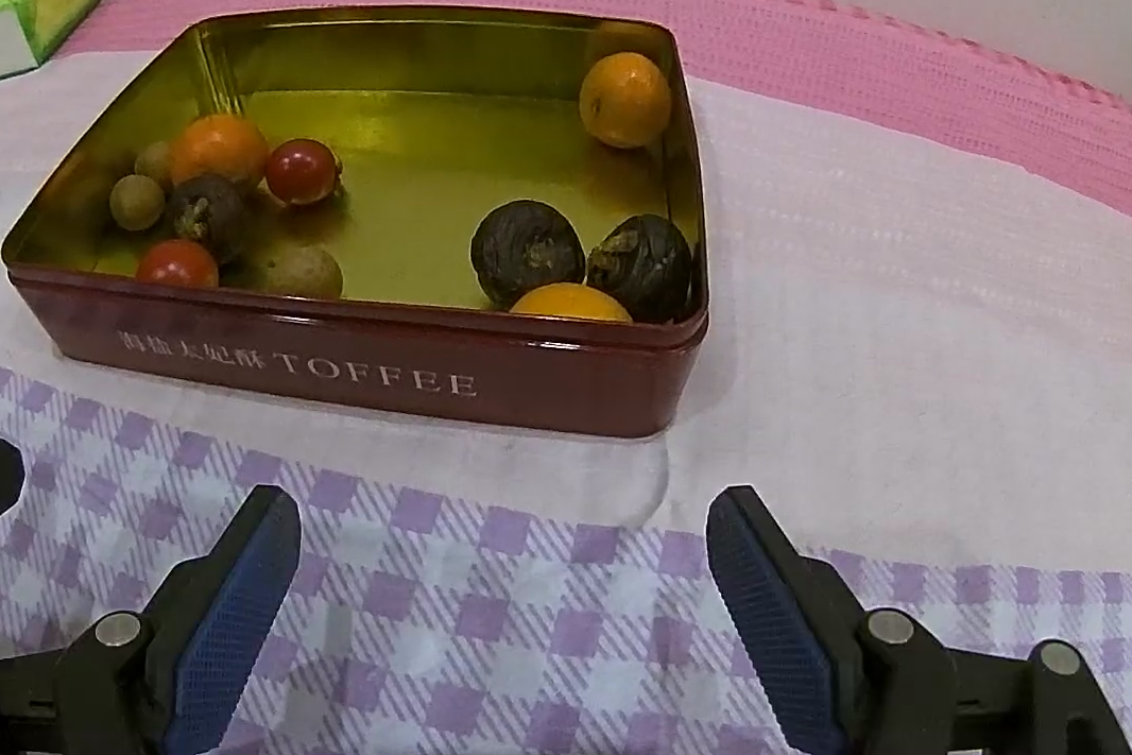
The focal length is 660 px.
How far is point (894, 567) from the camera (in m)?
0.18
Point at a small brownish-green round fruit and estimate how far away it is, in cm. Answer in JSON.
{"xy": [297, 269], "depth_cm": 21.6}
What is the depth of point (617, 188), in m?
0.29
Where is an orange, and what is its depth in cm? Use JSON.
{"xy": [622, 97], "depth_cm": 27.3}
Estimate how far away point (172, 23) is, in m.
0.40
